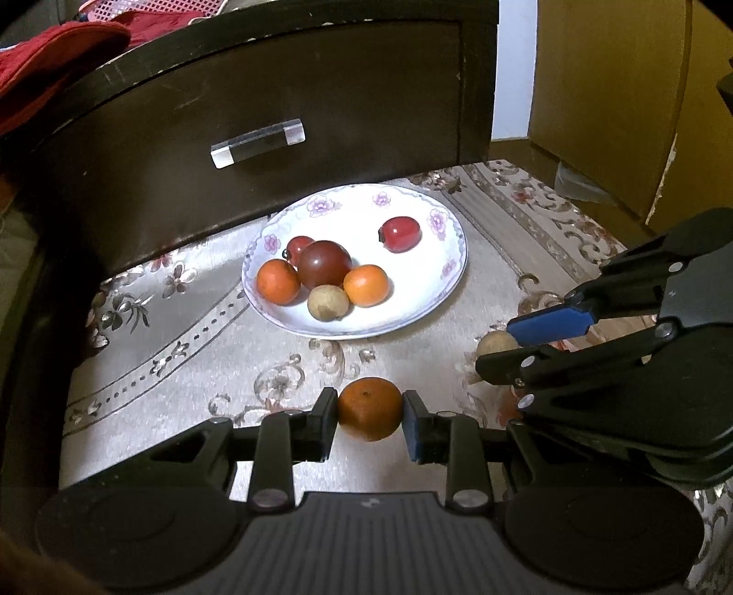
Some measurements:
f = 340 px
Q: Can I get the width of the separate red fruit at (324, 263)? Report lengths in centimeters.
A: 4.0 centimeters.
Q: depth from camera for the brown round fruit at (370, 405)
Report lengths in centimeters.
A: 13.4 centimeters.
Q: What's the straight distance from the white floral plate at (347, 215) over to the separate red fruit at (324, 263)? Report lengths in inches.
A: 3.8 inches.
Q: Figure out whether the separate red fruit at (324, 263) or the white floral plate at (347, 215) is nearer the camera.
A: The separate red fruit.
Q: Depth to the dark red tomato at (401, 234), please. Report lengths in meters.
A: 0.275 meters.
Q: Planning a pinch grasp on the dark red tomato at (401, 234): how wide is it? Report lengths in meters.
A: 0.034 meters.
